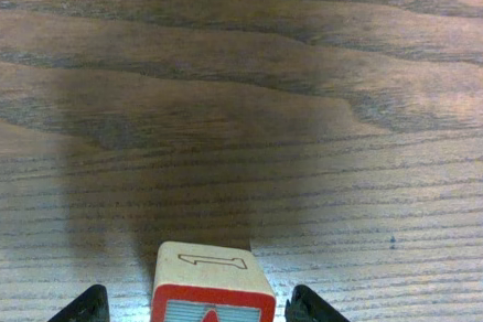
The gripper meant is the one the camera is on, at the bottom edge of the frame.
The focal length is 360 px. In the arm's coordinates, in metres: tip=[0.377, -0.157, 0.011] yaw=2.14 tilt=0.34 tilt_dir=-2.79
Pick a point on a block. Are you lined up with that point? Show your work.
Block: at (213, 302)
Spot straight below the gripper: (192, 306)
Error right in the picture ≈ 0.004 m
Error up in the picture ≈ 0.007 m
Picture right, in the arm's axes = (cos(yaw), sin(yaw)) = (cos(2.14), sin(2.14)) = (-0.539, 0.842)
Picture up, in the arm's axes = (-sin(yaw), cos(yaw)) = (-0.842, -0.539)
Move = error right × picture right + error up × picture up = 0.004 × (-0.539, 0.842) + 0.007 × (-0.842, -0.539) = (-0.008, 0.000) m
Target = tip + move = (0.377, -0.157) + (-0.008, 0.000) = (0.369, -0.157) m
Length of the move = √((-0.008)² + 0.000²) = 0.008 m
Lined up (within 0.02 m)? 0.008 < 0.02, so yes
